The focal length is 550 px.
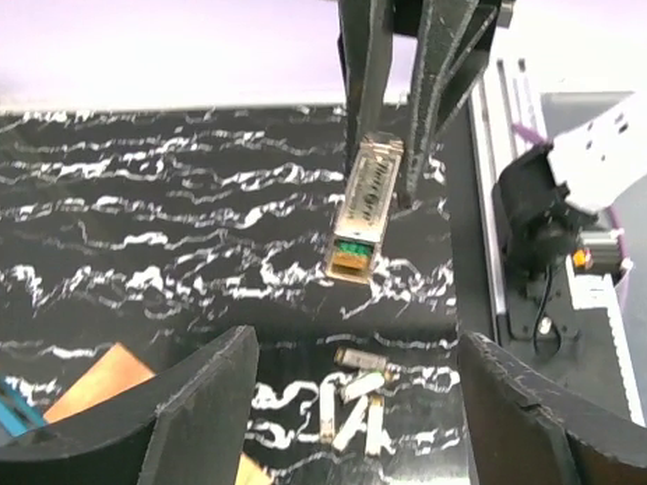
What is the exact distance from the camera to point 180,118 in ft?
2.499

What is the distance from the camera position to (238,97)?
0.773m

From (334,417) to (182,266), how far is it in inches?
9.91

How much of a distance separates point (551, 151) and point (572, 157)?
25 mm

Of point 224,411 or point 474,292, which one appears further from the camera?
point 474,292

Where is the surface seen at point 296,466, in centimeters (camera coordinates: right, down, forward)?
(-2.5, 21.4, 51.0)

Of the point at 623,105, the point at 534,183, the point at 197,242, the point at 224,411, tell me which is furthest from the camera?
the point at 197,242

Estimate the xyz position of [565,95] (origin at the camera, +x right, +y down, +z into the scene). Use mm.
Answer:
(324, -197, 719)

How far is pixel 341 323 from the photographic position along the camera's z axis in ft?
1.908

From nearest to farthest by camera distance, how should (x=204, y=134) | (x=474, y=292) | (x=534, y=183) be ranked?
(x=534, y=183) < (x=474, y=292) < (x=204, y=134)

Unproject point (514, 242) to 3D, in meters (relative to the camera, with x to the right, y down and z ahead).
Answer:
(0.190, 0.000, 0.530)

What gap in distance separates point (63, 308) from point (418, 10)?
0.552m

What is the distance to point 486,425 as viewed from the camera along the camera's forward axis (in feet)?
0.360

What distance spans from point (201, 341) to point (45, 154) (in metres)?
0.363

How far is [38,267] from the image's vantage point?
65.9 cm

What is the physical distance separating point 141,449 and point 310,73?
0.740 metres

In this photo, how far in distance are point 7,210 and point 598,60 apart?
80.1 cm

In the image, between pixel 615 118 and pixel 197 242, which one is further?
pixel 197 242

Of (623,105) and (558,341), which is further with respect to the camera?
(558,341)

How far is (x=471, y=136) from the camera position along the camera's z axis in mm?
704

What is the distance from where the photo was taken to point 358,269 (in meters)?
0.159

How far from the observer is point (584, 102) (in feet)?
2.329

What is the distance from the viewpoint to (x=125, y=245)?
0.663m
